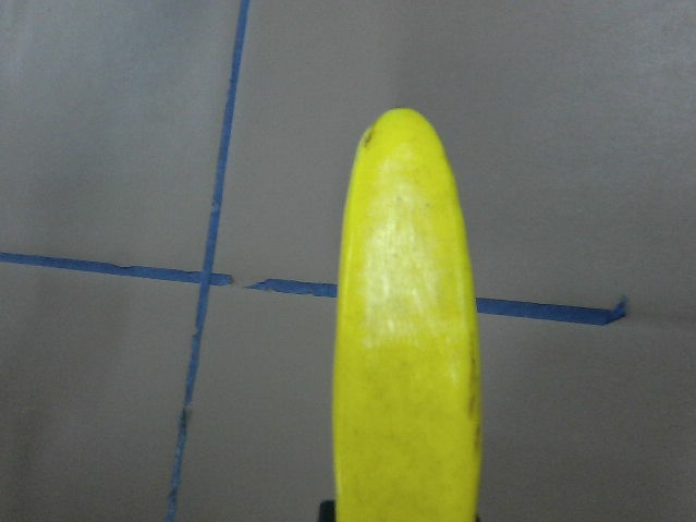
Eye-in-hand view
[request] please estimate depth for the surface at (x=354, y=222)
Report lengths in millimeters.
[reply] 139 mm
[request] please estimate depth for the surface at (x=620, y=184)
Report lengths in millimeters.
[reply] 313 mm
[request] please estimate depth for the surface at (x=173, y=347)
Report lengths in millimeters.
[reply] 439 mm
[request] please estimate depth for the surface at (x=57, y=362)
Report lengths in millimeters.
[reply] 496 mm
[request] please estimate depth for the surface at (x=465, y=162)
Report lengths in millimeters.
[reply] 356 mm
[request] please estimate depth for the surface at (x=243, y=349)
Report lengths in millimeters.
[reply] 409 mm
